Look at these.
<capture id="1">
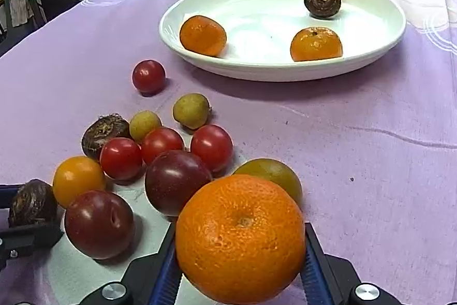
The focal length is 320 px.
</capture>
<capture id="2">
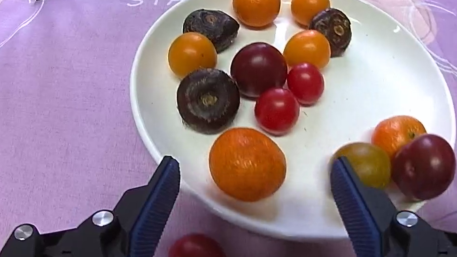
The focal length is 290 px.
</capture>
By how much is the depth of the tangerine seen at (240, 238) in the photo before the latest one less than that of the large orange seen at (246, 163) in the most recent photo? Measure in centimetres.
4.9 centimetres

